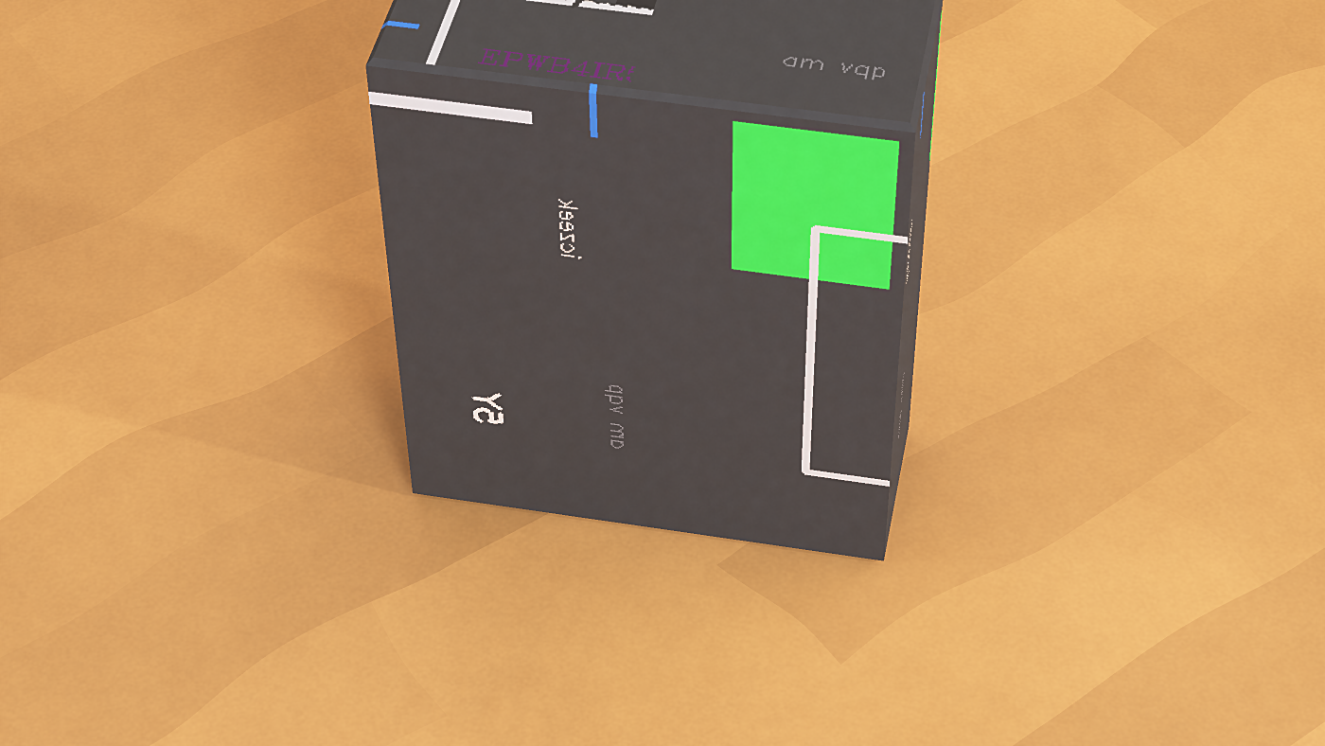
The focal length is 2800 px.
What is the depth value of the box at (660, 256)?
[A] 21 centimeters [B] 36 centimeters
B
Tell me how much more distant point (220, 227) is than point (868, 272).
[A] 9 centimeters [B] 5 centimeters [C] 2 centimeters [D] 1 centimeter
A
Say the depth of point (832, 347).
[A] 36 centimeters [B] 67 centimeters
A
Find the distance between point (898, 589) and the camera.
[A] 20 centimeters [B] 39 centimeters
B
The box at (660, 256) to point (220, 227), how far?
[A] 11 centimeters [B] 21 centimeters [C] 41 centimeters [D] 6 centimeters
A
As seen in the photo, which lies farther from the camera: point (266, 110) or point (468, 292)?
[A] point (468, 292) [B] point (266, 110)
B
